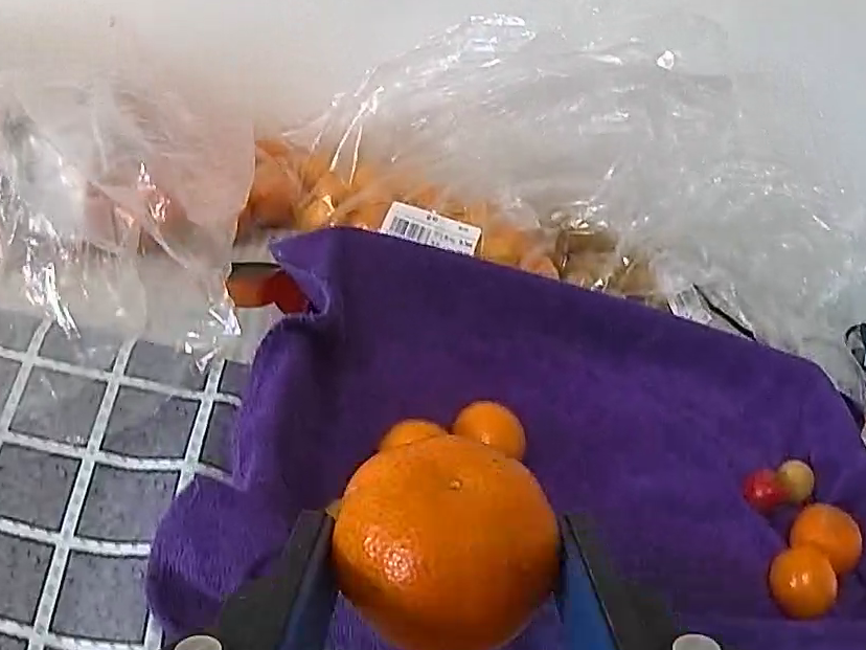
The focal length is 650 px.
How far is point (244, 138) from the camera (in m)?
0.344
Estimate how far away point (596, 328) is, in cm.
36.1
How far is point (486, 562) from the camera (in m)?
0.096
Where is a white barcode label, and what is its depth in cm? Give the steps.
Location: (432, 232)
Endpoints: (384, 215), (481, 242)
Size in the image = sqrt((481 - 384)^2 + (242 - 215)^2) = 101 px
Actual size: about 6.0 cm
Depth = focal length * actual size / size in the image = 650 * 6.0 / 101 = 38.6 cm
